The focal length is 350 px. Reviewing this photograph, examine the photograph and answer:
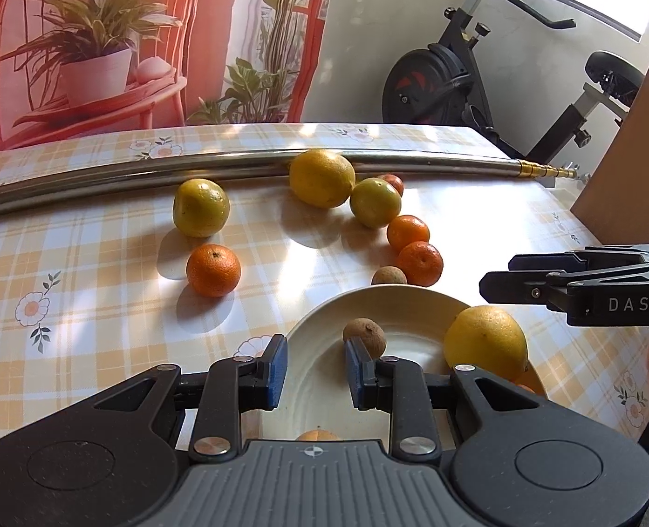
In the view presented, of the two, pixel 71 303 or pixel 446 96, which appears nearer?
pixel 71 303

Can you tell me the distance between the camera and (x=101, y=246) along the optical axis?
24.2 cm

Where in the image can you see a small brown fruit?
(364, 337)

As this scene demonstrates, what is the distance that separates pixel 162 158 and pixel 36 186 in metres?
0.132

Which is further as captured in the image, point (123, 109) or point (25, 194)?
point (123, 109)

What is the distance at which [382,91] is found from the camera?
59.19 inches

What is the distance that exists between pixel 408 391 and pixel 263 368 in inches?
1.83

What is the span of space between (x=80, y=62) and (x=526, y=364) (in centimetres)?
68.7

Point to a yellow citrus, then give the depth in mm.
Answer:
[484,342], 197 mm

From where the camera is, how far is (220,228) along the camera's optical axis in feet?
0.872

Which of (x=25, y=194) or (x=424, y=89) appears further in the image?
(x=424, y=89)

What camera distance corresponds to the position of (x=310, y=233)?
30.5 cm

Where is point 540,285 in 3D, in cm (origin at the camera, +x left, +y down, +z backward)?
(-12.0, 1.2, -16.7)

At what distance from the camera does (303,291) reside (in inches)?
10.21

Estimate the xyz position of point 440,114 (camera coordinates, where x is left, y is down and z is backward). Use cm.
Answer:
(-43.5, -55.0, -116.3)

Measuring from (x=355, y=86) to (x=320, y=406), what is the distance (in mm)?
1542

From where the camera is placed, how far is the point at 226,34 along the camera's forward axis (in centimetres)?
63.3

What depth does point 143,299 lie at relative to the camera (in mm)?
221

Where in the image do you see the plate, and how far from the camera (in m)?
(321, 314), 0.215 m

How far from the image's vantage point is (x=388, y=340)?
0.238 m
